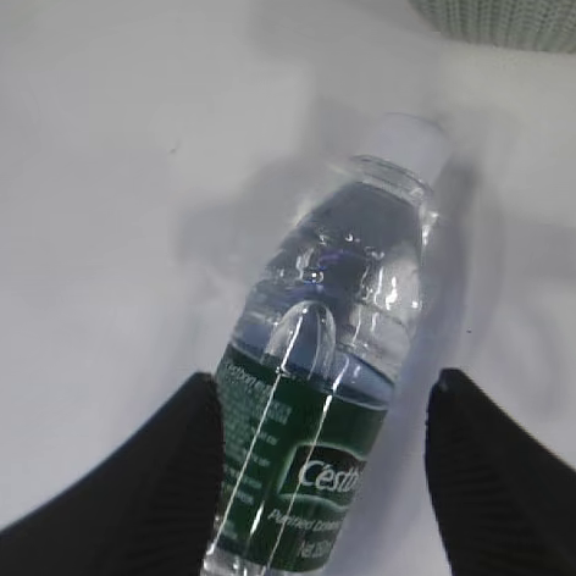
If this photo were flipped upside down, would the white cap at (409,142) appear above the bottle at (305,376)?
no
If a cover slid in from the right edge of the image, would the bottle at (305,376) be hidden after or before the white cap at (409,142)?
after
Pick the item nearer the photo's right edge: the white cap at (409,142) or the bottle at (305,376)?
the white cap
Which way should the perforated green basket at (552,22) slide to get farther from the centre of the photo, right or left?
right
